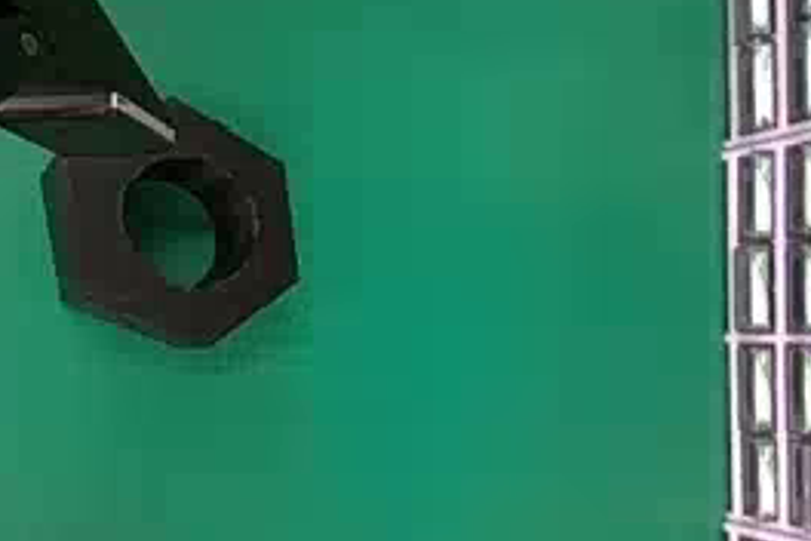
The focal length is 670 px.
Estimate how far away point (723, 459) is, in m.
0.59
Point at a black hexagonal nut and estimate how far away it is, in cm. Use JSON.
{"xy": [213, 164], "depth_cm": 26.4}
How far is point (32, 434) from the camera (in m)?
0.27
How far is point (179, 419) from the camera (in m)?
0.31
